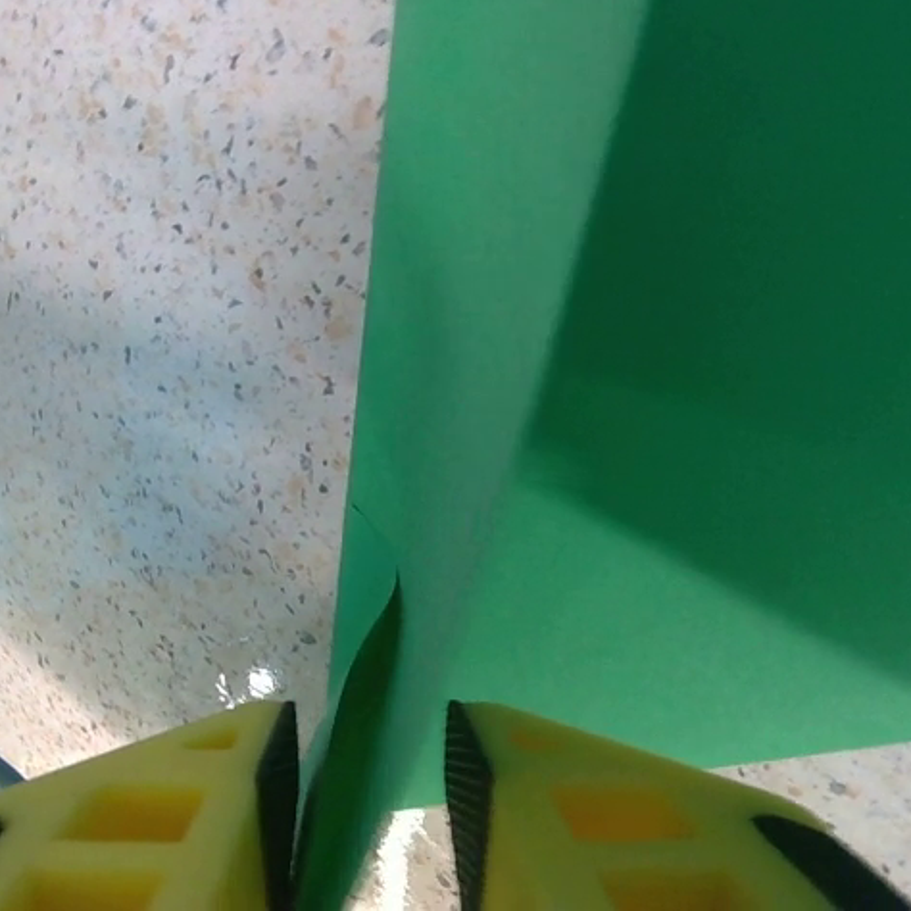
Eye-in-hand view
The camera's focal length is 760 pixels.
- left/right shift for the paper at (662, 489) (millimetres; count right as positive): 39
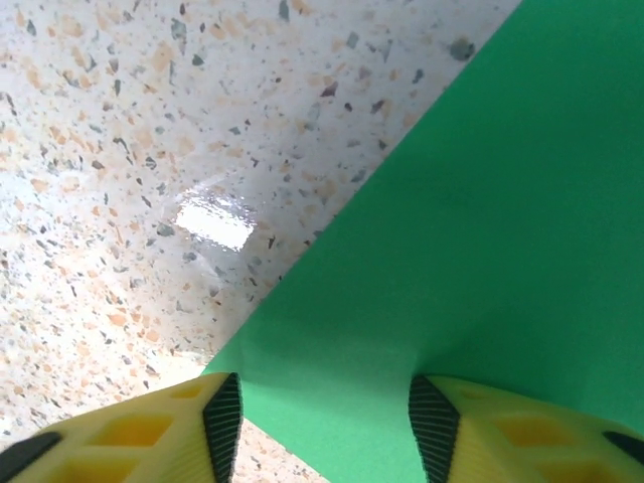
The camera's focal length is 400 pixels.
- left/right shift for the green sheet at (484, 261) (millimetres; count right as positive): 30
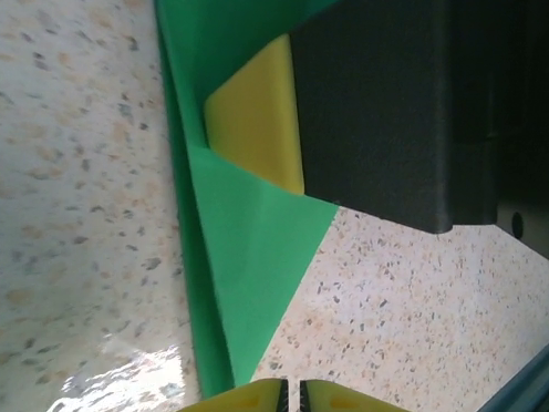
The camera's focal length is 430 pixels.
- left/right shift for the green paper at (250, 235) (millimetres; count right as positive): -15
